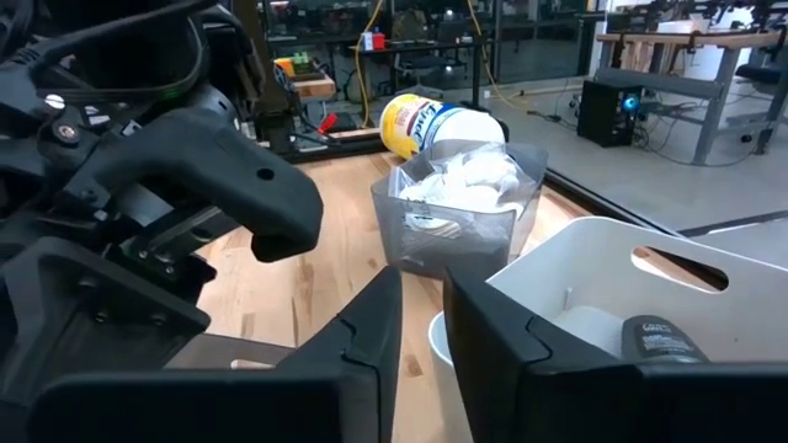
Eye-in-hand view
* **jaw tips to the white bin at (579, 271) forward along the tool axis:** 7.4 inches
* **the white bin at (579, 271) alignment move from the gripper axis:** right 5.5 inches; down 3.8 inches
